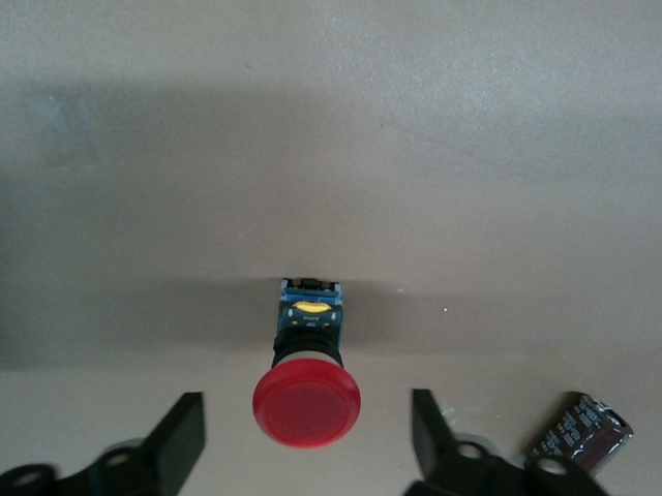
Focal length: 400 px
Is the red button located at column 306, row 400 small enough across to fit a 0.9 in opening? nope
